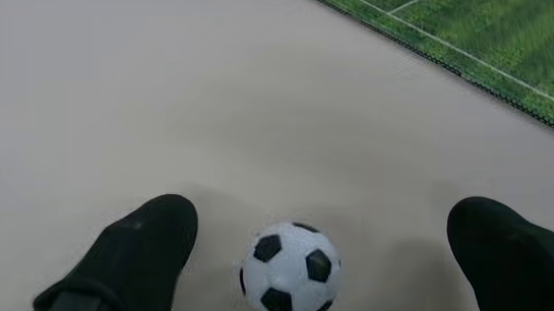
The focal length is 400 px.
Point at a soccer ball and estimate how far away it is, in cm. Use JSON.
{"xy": [290, 274], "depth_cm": 8.2}
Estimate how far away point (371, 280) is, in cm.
10.2
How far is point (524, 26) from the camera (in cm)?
18.5
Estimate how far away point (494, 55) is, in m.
0.169
